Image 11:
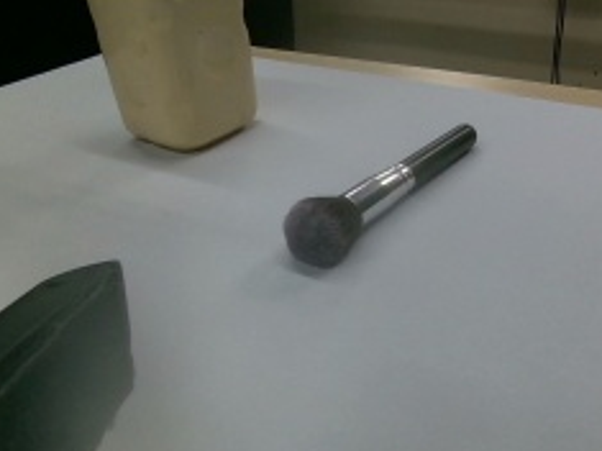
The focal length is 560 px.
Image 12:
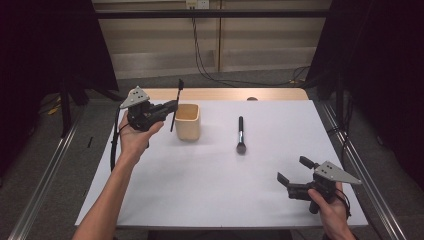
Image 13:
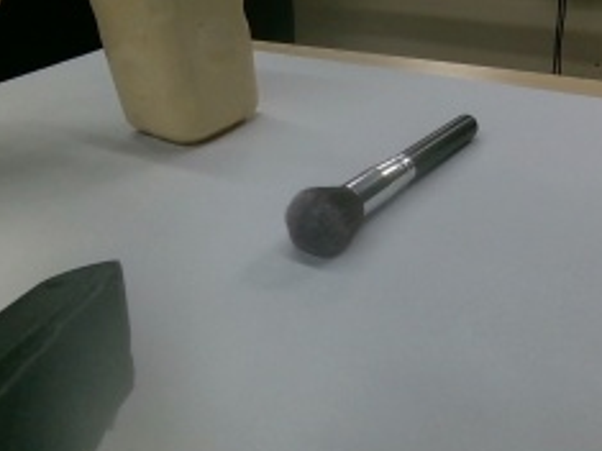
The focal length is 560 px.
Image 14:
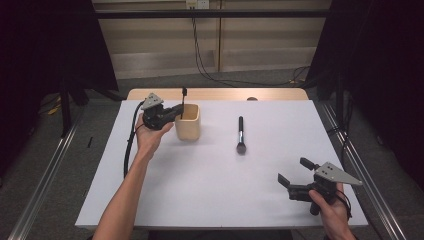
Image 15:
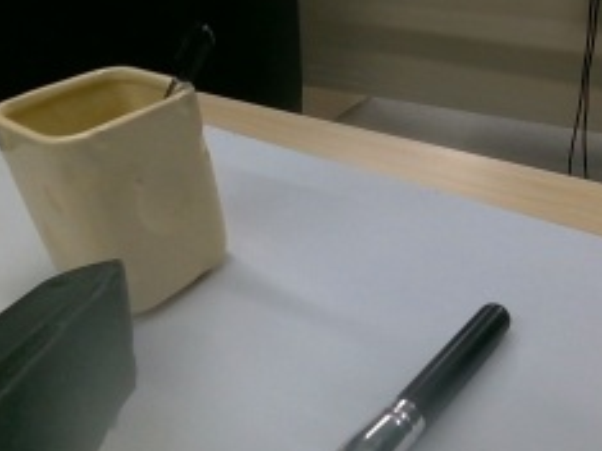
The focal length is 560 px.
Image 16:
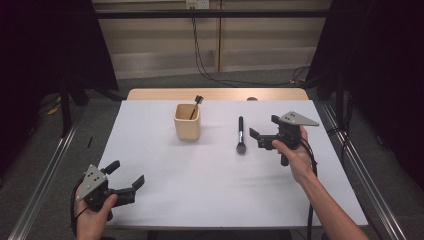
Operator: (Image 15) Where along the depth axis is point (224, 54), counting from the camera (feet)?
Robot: roughly 3.9 feet
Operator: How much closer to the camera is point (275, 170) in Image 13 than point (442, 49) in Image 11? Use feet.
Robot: 4.0 feet
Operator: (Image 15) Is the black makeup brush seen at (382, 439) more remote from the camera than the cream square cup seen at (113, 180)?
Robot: no
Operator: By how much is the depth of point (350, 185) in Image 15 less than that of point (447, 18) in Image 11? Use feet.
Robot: 3.7 feet
